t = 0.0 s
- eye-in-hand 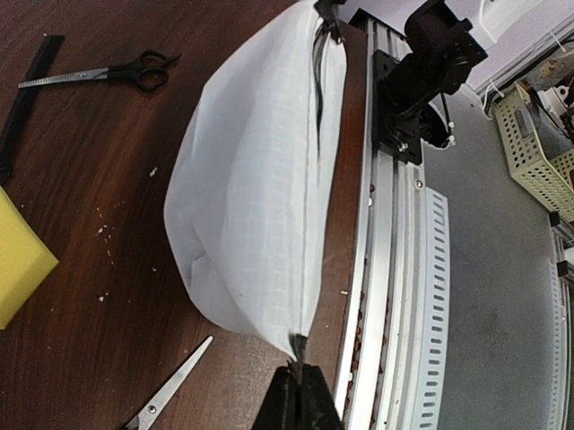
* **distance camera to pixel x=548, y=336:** 37 centimeters
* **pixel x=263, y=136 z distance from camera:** 10 centimeters
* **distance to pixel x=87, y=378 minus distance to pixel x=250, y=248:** 6 centimeters
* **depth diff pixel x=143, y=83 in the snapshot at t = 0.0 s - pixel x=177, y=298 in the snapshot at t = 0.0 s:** 4 centimeters
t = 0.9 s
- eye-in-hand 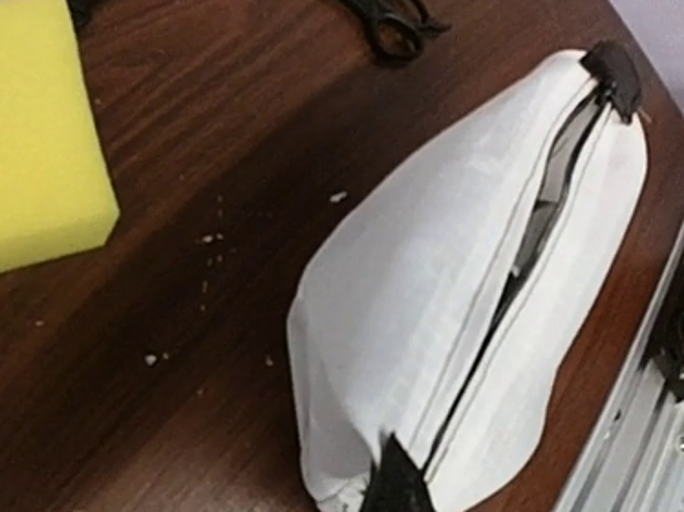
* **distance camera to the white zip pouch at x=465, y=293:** 15 centimeters
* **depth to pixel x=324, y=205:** 25 centimeters
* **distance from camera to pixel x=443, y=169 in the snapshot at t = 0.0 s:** 36 centimeters
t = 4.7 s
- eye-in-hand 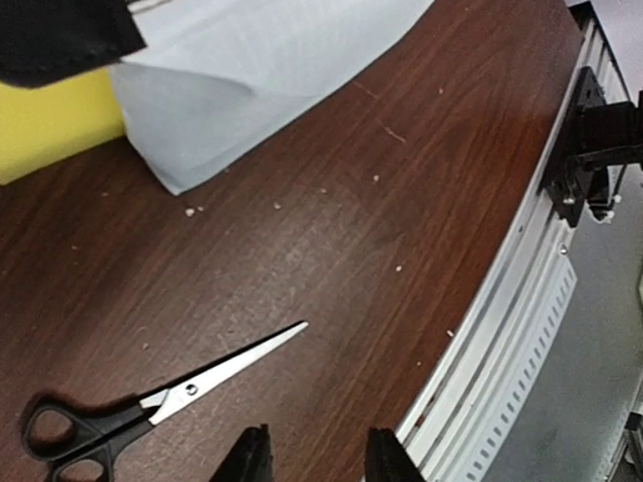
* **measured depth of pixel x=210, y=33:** 8 centimeters
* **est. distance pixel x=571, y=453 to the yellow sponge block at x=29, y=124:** 58 centimeters
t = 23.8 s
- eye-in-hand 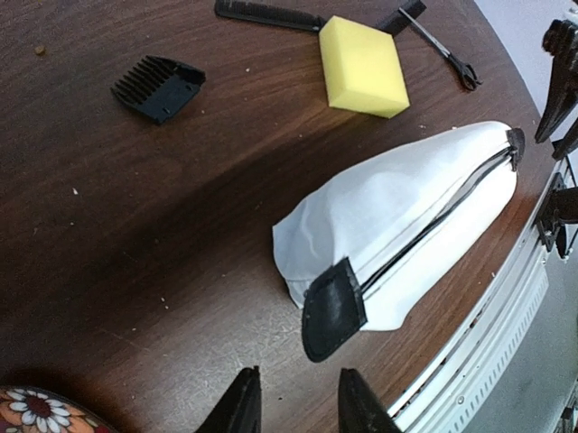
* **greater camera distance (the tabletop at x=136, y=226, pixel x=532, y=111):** pixel x=532, y=111
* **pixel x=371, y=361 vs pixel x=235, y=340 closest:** pixel x=235, y=340
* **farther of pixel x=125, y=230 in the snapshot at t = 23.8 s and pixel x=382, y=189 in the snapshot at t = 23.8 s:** pixel x=125, y=230 in the snapshot at t = 23.8 s
